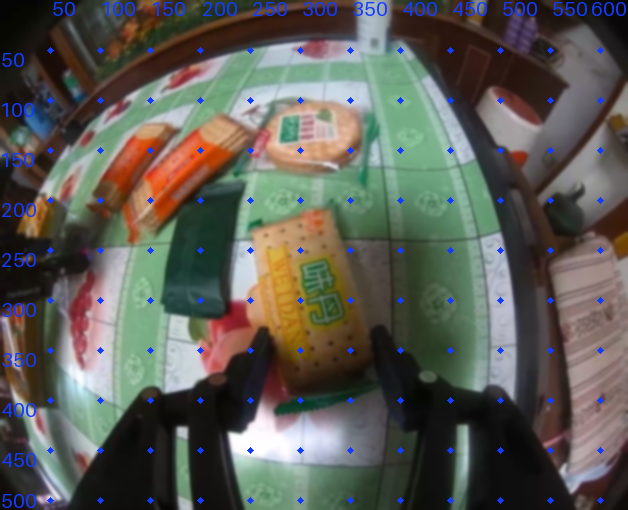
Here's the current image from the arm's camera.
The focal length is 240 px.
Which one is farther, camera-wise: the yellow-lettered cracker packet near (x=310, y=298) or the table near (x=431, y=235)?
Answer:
The table, by depth.
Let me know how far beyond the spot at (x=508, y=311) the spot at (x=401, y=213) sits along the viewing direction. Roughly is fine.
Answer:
Just about 37 mm.
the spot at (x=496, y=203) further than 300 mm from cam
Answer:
Nope.
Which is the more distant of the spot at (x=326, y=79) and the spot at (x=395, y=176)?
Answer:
Looks like the spot at (x=326, y=79).
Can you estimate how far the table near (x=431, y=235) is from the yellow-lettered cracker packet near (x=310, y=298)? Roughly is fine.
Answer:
That's roughly 85 mm.
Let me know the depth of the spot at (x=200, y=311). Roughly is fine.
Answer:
Approximately 126 mm.
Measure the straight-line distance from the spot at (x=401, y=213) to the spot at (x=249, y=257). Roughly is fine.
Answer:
approx 96 mm
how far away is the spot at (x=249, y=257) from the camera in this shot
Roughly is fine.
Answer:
139 mm, roughly.
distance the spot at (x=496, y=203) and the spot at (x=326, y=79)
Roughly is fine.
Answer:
They're about 205 mm apart.
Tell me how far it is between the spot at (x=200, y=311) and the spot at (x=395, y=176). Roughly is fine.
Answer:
Approximately 150 mm.
